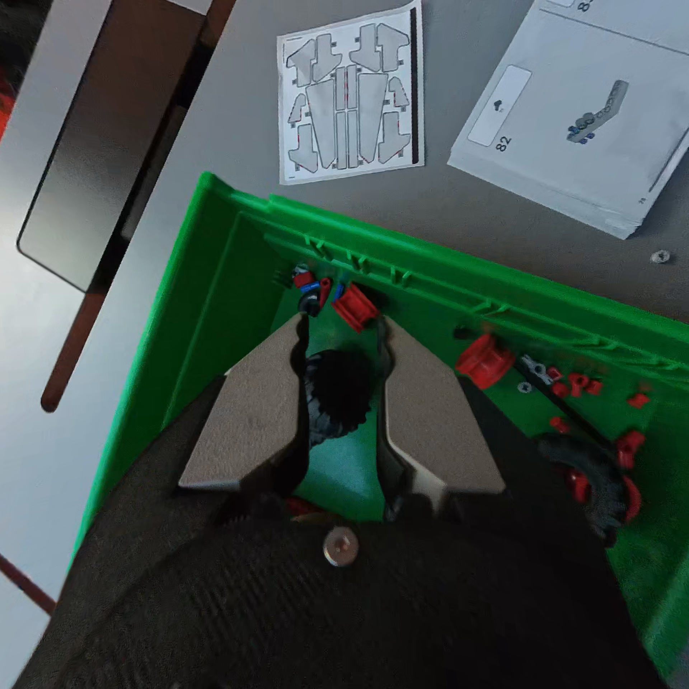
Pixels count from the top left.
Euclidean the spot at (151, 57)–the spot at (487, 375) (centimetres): 37
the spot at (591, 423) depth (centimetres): 19
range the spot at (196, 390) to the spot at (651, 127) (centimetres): 32
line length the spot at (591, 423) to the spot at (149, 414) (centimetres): 27
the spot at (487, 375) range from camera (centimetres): 18
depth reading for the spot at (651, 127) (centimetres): 18
